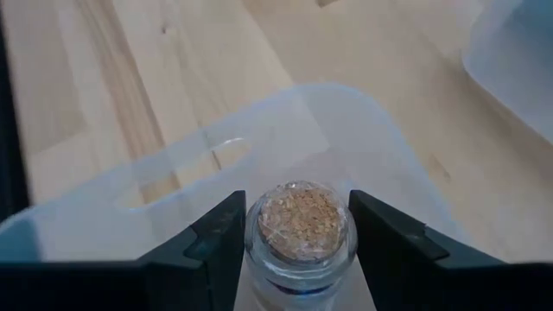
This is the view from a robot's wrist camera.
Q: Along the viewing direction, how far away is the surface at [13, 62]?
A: I'd estimate 8.7 in.
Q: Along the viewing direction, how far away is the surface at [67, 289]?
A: I'd estimate 1.4 in.
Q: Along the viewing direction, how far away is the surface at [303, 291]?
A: I'd estimate 3.5 in.
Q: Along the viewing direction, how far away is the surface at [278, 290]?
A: I'd estimate 3.6 in.
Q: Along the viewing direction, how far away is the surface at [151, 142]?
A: I'd estimate 7.2 in.
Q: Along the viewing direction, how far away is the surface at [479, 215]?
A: I'd estimate 5.7 in.
